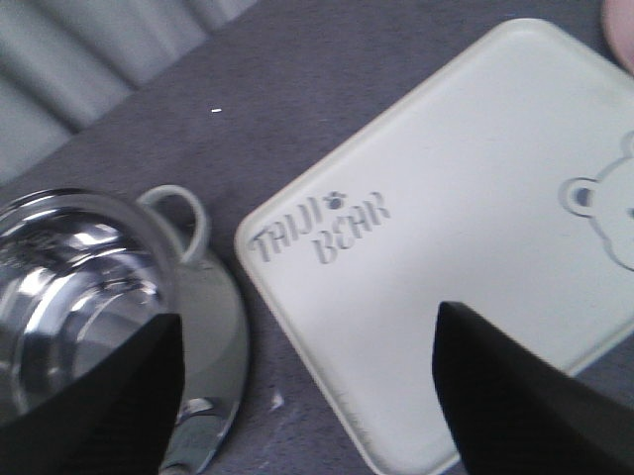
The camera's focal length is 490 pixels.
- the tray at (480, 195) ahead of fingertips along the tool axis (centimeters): 30.5
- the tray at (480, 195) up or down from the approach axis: down
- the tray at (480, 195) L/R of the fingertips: right
